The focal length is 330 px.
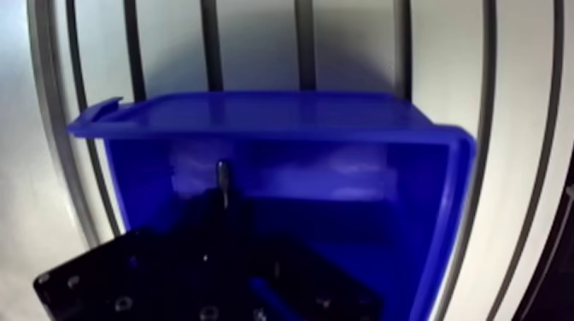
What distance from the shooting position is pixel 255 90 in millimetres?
169

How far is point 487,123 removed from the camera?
0.16 m

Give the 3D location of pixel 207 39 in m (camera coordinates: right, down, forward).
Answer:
(-0.041, -0.071, 0.165)

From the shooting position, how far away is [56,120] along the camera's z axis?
0.625ft

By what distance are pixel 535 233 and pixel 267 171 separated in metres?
0.19

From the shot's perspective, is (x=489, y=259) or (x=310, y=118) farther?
(x=489, y=259)

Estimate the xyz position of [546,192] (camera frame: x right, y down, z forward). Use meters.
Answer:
(0.173, 0.015, 0.164)

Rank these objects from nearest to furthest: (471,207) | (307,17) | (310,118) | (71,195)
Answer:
(310,118), (307,17), (471,207), (71,195)

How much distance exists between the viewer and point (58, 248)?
0.23 metres

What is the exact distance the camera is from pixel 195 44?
0.16 m

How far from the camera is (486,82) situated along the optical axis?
153 millimetres

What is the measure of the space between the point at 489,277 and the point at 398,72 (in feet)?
0.54

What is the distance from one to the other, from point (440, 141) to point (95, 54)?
196 mm

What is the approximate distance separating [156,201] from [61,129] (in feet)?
0.32

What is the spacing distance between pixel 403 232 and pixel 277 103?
0.290ft

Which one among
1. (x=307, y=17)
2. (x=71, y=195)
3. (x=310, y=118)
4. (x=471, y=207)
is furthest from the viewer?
(x=71, y=195)

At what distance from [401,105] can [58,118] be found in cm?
22.1

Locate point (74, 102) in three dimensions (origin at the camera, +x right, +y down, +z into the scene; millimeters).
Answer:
(-144, -46, 189)

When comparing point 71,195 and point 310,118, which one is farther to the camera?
point 71,195

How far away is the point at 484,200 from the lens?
174mm

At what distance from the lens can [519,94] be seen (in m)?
0.15

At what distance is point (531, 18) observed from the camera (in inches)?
5.04

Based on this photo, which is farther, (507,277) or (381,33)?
(507,277)
